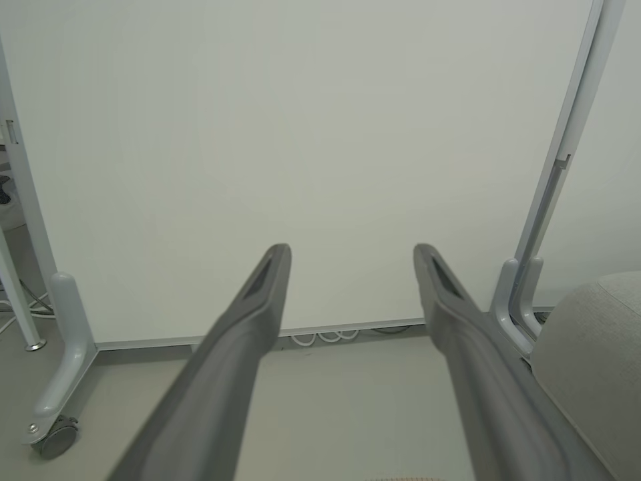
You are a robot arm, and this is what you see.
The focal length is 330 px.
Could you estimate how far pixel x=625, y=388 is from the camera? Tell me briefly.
About 40.4 centimetres.

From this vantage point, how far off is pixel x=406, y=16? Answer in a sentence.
Its depth is about 50.6 centimetres.

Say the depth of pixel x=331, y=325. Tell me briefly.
Around 77.0 centimetres.

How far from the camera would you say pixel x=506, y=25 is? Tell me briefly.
Roughly 52.4 centimetres.

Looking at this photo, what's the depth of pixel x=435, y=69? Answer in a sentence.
It's 54.7 centimetres away.

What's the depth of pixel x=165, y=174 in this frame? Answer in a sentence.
It's roughly 57.9 centimetres from the lens.

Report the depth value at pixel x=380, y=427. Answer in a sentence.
Its depth is about 62.8 centimetres.

